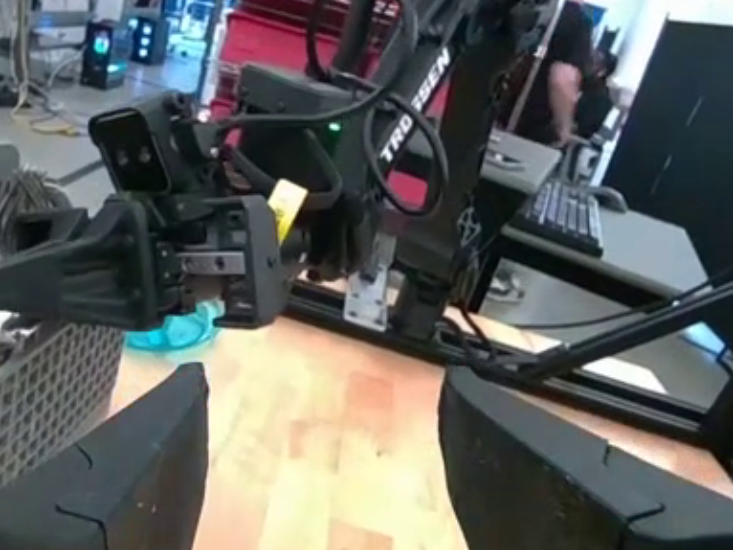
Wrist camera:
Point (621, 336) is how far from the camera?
~71.2 centimeters
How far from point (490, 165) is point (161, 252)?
~91.8 centimeters
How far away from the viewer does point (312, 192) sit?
~36.2 centimeters
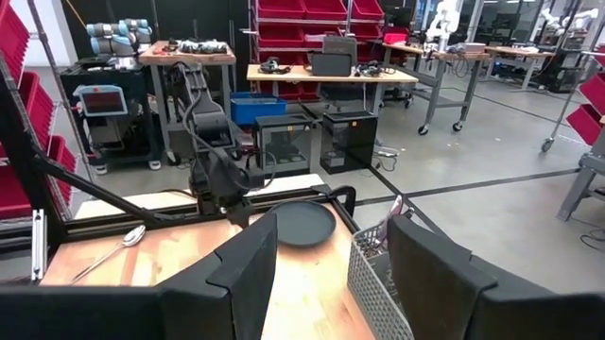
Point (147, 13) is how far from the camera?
~398.1 centimeters
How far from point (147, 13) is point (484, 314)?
~492.5 centimeters
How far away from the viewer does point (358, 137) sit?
~280.2 centimeters
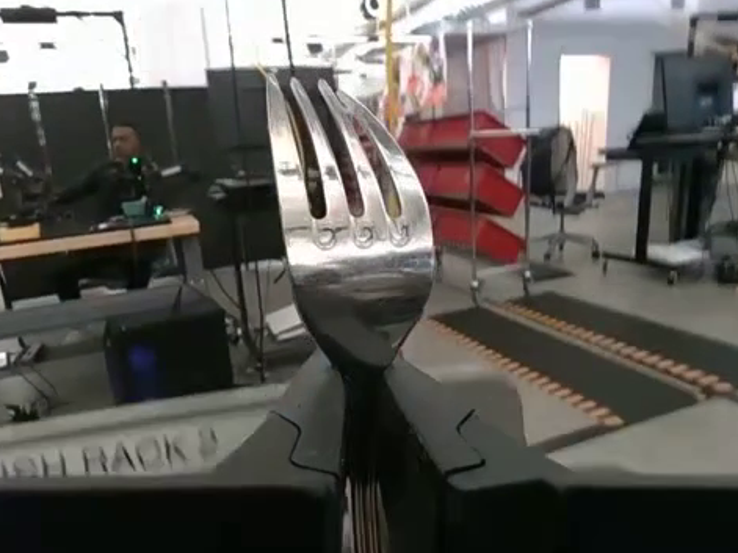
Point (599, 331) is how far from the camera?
~287.1 centimeters
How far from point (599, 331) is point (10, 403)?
~303.0 centimeters
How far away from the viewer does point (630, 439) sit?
~189.4 centimeters
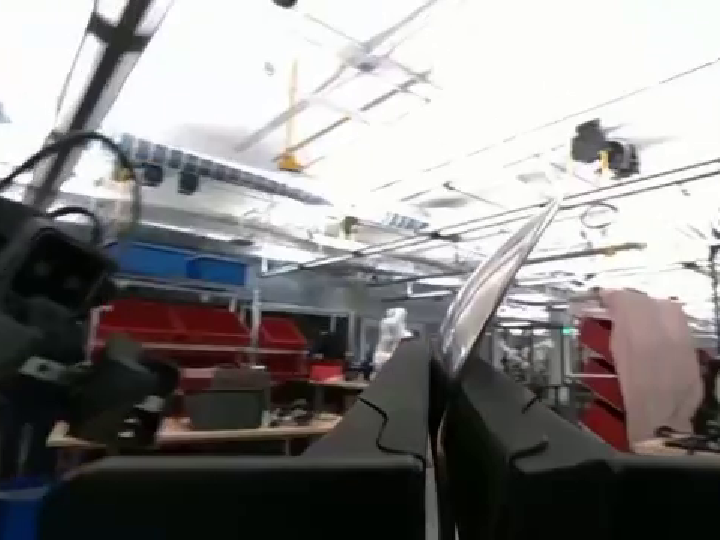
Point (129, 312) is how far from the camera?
~350.4 centimeters
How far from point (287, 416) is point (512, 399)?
~317.4 centimeters
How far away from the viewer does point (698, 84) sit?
~321.0 centimeters
